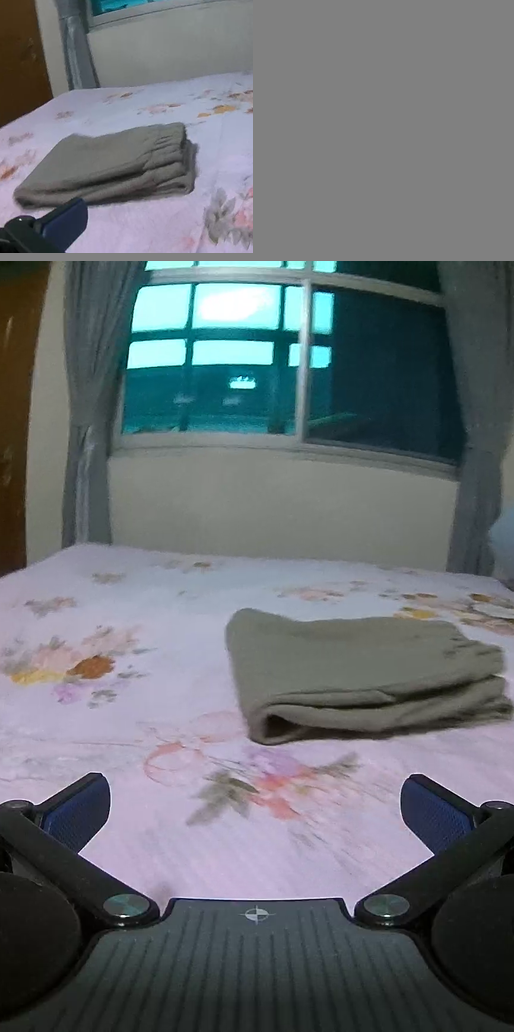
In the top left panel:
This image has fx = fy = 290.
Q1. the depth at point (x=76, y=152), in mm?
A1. approx. 589 millimetres

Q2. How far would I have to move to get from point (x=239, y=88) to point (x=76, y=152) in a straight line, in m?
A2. approx. 0.662 metres

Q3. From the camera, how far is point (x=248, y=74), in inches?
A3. approx. 47.5 inches

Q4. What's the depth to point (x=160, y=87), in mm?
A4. approx. 1306 millimetres

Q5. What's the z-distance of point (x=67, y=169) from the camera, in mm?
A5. approx. 502 millimetres

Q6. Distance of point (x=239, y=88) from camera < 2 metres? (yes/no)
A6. yes

